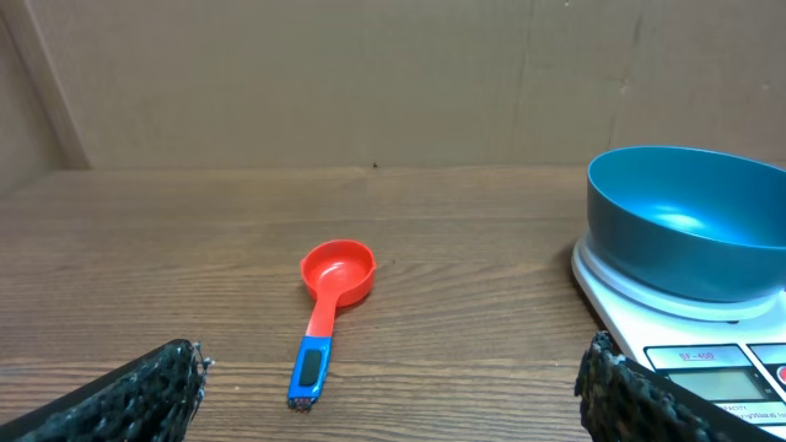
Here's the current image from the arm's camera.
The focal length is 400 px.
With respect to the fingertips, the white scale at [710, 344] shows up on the right side of the frame.
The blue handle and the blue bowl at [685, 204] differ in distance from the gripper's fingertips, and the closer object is the blue handle.
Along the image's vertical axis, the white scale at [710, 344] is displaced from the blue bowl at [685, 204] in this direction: down.
